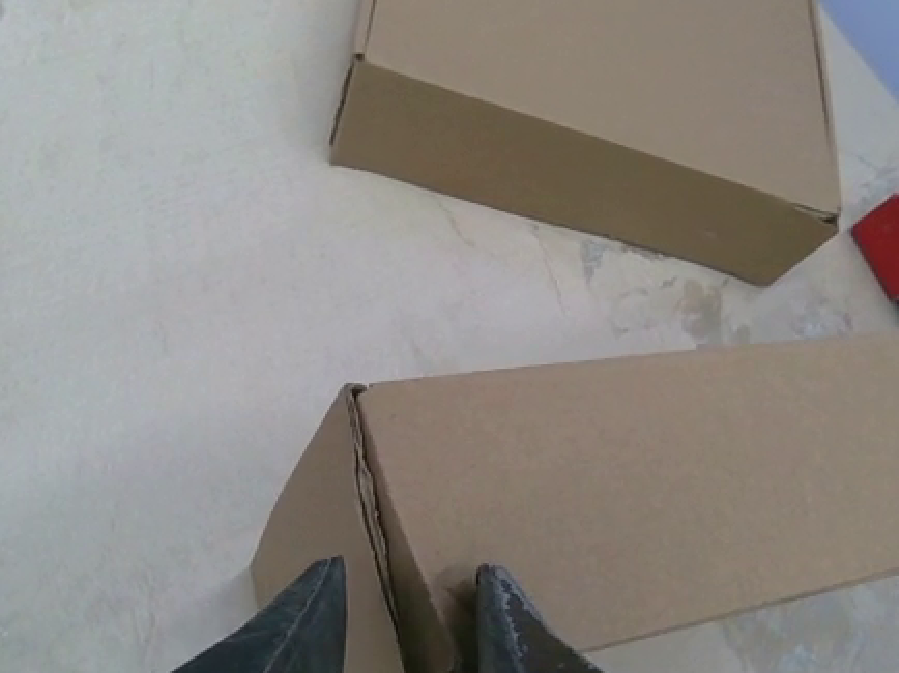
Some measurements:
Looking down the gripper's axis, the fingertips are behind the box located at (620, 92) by 32 centimetres.
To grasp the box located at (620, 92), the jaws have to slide right.
